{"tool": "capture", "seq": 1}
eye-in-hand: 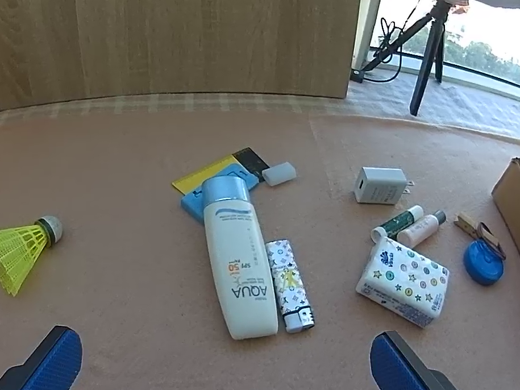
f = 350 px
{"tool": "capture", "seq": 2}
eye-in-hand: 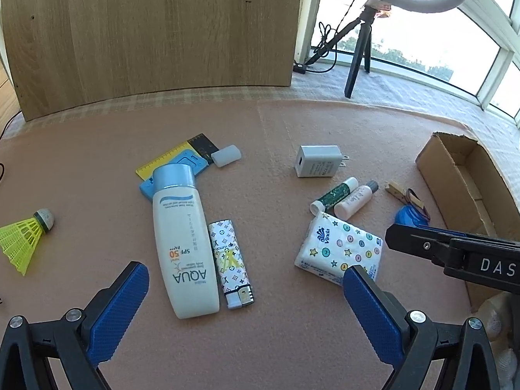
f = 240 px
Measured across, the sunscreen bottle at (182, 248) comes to five centimetres.
